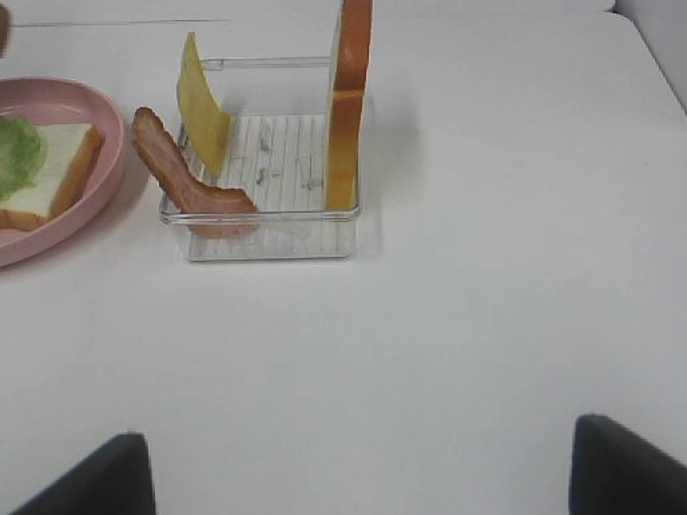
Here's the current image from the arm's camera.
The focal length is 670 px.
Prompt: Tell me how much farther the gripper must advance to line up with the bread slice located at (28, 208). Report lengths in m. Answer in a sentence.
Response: Counting only the direction the gripper points, the bread slice located at (28, 208) is ahead of the jaw tips by 0.374 m.

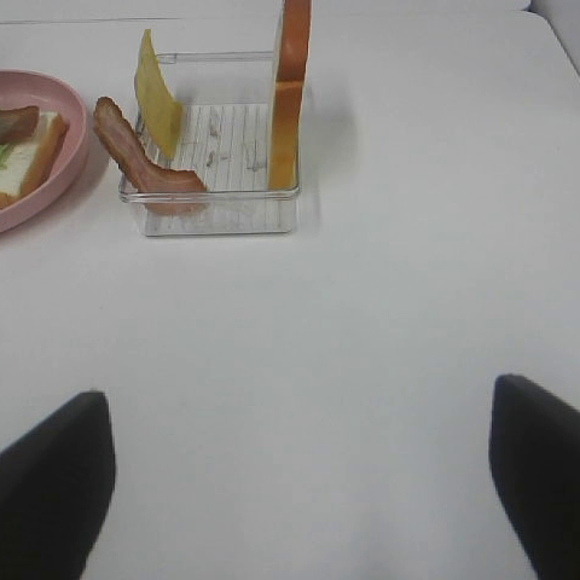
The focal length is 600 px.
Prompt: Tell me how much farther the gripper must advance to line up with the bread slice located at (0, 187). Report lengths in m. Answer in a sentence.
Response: Counting only the direction the gripper points, the bread slice located at (0, 187) is ahead of the jaw tips by 0.374 m.

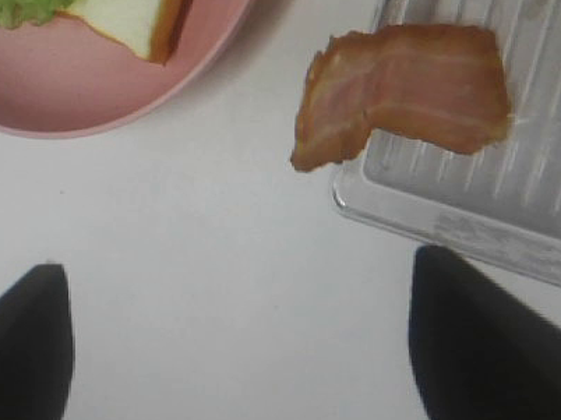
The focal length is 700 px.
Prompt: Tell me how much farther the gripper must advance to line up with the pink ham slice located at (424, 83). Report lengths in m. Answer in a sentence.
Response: Counting only the direction the gripper points, the pink ham slice located at (424, 83) is ahead of the jaw tips by 0.160 m.

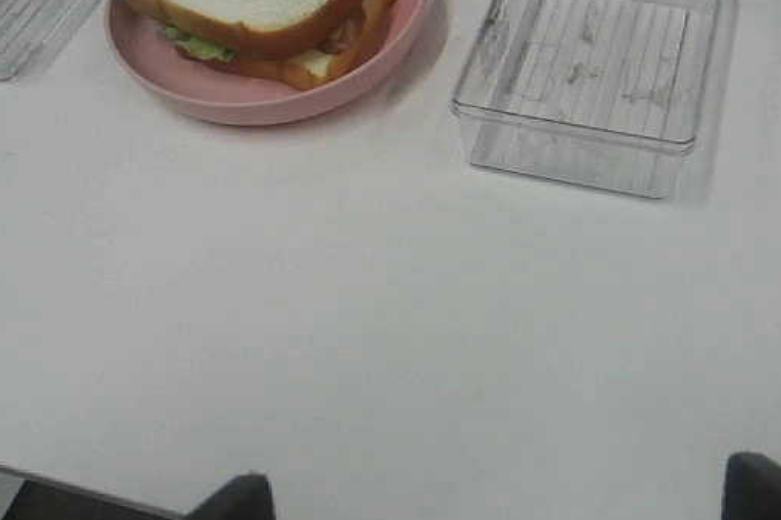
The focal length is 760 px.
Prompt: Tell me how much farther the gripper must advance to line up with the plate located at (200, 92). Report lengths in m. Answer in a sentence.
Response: Counting only the direction the gripper points, the plate located at (200, 92) is ahead of the jaw tips by 0.400 m.

